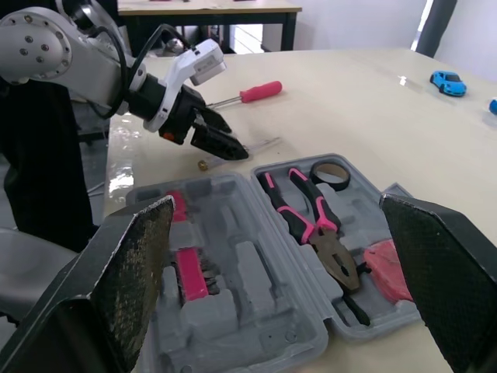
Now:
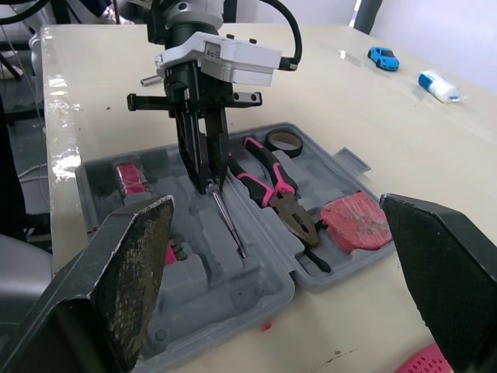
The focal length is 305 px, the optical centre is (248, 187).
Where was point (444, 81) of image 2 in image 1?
out of view
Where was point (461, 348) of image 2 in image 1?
on the gripper
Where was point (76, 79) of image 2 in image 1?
hidden
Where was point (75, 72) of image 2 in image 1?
hidden
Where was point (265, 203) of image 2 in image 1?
[304, 239]
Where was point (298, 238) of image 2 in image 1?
[337, 281]
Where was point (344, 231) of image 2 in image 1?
[389, 278]
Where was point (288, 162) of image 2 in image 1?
[333, 196]
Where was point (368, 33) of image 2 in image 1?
[432, 56]
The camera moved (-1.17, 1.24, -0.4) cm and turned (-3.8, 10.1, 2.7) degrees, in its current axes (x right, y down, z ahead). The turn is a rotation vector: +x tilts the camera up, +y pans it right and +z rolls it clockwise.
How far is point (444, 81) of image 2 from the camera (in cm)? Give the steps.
In image 1: out of view, so can't triangulate
Estimated depth ≈ 52.6 cm
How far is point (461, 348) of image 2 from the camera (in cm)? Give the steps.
In image 1: it moves with the camera, so can't triangulate
Estimated depth ≈ 6.5 cm
